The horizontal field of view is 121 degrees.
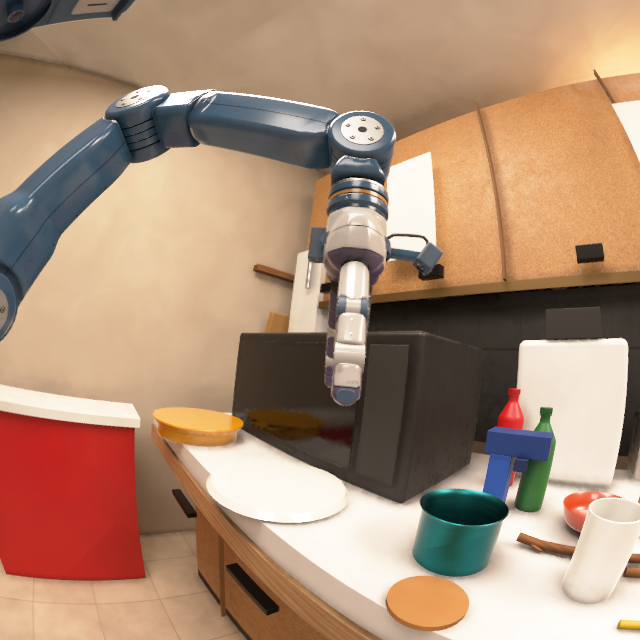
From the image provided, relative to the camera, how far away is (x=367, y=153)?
0.825 feet

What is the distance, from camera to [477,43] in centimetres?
87.8

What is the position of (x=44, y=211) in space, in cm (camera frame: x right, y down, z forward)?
(-31.2, -12.3, 22.5)

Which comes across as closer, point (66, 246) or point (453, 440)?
point (453, 440)

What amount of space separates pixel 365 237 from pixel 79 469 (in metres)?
1.325

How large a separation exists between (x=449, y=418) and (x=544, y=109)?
1.357m

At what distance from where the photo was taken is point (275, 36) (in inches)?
40.55

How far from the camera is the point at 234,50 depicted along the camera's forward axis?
111.0 cm

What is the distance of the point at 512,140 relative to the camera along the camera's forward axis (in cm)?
96.6

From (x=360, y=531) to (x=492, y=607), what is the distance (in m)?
0.257

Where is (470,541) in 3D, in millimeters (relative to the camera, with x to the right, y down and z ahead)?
(189, 278, 275)

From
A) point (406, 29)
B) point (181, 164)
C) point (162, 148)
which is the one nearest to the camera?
point (162, 148)

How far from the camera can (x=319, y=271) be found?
68.21 inches

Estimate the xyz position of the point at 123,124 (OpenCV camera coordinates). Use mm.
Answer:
(-254, -253, 275)

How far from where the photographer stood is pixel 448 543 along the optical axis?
286 mm

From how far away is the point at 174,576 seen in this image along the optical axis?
0.982m

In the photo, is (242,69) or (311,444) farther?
(242,69)

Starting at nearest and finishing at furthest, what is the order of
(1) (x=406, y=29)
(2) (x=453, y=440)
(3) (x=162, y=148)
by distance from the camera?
(3) (x=162, y=148)
(2) (x=453, y=440)
(1) (x=406, y=29)

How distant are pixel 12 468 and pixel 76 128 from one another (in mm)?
1719

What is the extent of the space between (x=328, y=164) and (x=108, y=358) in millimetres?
1491

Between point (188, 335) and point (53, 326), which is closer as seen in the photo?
point (53, 326)

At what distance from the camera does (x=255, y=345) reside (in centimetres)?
101.5

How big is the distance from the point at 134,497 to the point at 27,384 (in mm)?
771
